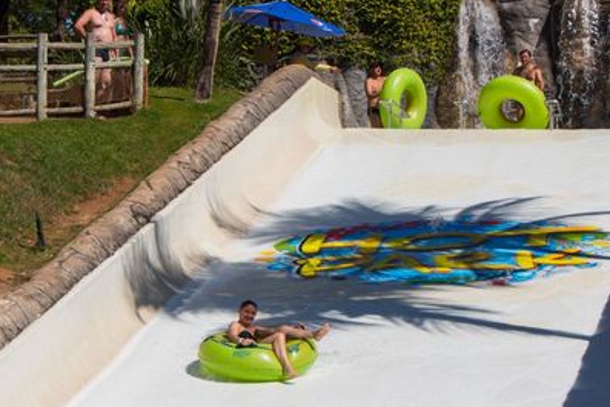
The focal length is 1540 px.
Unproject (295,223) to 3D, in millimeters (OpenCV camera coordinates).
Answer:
(-120, 258, 19853)

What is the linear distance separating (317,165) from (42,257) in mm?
6985

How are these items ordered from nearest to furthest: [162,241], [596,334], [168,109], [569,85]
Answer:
[596,334] < [162,241] < [168,109] < [569,85]

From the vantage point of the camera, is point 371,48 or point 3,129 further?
point 371,48

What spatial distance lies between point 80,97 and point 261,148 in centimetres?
278

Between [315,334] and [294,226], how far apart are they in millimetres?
4806

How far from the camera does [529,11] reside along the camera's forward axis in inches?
1398

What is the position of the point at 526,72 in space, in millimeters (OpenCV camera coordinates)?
(3772, -2233, 26641)

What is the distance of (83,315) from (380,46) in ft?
65.7

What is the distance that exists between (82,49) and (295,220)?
5149 mm

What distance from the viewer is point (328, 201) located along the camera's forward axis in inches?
817

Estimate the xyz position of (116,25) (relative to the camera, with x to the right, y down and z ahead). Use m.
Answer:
(-2.98, -2.82, 24.14)

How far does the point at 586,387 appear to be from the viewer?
1358cm

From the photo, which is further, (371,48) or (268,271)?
(371,48)

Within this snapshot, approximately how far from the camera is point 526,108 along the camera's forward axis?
2515 centimetres

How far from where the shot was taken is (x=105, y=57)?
23426 millimetres

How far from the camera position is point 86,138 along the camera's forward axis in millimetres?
20586

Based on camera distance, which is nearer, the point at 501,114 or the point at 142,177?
the point at 142,177

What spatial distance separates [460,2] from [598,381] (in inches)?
915

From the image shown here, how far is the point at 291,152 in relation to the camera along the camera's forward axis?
22958 mm

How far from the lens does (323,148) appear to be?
2381 cm

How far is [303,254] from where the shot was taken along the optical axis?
18.3 metres

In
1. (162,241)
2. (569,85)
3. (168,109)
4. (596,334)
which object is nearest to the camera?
(596,334)
